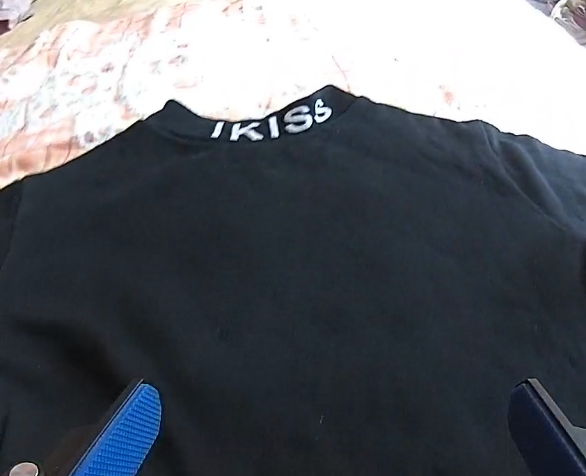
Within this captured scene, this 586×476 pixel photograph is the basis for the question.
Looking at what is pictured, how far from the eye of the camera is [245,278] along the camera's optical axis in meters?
0.22

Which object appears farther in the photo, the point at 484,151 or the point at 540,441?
the point at 484,151

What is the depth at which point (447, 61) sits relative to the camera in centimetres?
42.1

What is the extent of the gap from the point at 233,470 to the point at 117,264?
0.429ft

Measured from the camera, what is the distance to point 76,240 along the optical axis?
0.777 feet

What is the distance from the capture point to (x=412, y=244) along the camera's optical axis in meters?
0.24

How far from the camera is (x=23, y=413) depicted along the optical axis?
0.17 meters

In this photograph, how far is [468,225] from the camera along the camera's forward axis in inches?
9.90

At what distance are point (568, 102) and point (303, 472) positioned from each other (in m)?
0.46

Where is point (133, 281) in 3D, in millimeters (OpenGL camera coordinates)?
(-87, -22, -220)

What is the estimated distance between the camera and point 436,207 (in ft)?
0.86

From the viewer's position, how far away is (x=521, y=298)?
8.43 inches

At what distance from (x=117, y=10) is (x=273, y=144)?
0.46m

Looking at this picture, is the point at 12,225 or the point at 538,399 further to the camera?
the point at 12,225

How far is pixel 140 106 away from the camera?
35.0cm

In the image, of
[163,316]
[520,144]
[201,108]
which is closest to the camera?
[163,316]

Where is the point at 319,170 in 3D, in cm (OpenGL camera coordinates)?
(1.7, 4.4, -27.8)

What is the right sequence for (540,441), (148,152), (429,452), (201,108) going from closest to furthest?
1. (540,441)
2. (429,452)
3. (148,152)
4. (201,108)

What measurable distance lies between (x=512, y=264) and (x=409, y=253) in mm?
64

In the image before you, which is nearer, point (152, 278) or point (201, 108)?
point (152, 278)

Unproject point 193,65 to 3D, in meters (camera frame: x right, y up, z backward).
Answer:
(-0.101, 0.172, -0.397)

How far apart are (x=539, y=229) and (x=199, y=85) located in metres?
0.31

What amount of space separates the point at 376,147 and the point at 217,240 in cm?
13.2
